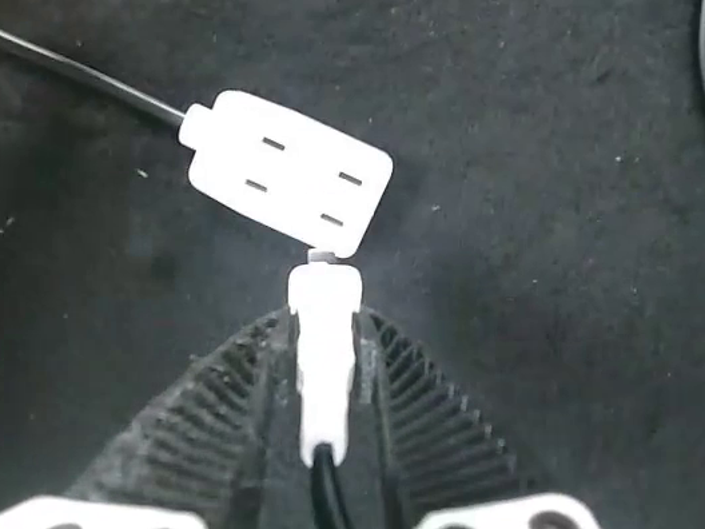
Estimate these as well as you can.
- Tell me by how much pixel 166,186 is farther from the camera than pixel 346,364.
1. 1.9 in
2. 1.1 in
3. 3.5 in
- 1
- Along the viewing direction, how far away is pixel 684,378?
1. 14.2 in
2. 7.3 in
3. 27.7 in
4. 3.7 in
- 2
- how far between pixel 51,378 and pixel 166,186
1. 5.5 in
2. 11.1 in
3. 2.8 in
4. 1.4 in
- 3
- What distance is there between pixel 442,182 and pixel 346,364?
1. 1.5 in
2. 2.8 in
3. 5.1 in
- 2
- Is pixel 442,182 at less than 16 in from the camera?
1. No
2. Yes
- 2
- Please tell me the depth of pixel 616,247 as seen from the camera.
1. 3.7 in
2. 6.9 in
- 2
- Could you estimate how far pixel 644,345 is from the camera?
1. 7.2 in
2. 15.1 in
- 1
